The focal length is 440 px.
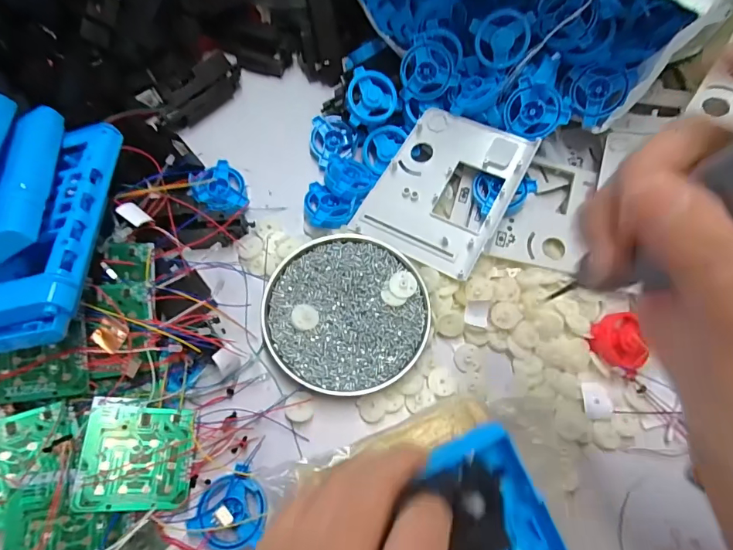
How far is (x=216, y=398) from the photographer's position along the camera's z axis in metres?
0.355

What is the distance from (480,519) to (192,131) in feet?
1.401

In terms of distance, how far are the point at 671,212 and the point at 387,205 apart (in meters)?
0.293

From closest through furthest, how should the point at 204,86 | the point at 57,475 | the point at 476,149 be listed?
the point at 57,475 → the point at 476,149 → the point at 204,86

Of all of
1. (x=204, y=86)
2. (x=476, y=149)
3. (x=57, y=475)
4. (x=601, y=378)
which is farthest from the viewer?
(x=204, y=86)

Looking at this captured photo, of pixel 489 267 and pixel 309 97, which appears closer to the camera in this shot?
pixel 489 267

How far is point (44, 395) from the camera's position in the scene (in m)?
0.313

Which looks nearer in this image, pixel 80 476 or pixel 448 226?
pixel 80 476

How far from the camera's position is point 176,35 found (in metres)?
0.438

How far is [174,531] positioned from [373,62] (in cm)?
46.6

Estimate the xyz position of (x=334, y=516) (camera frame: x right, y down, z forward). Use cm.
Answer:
(-1.3, 9.9, 18.1)

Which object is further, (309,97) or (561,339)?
(309,97)

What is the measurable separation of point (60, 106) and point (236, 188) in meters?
0.156

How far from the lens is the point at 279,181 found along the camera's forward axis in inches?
17.57

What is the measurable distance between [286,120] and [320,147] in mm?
63

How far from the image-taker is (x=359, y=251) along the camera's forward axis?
0.391 meters

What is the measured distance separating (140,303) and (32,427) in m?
0.111

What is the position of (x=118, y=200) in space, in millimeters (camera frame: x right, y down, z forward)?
(-195, -59, 349)

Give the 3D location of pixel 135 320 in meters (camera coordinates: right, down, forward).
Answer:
(-0.170, 0.034, 0.326)

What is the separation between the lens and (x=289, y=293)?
0.381 meters

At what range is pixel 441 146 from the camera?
417 mm

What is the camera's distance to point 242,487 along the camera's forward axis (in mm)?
325

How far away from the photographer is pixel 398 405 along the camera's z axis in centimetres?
35.9
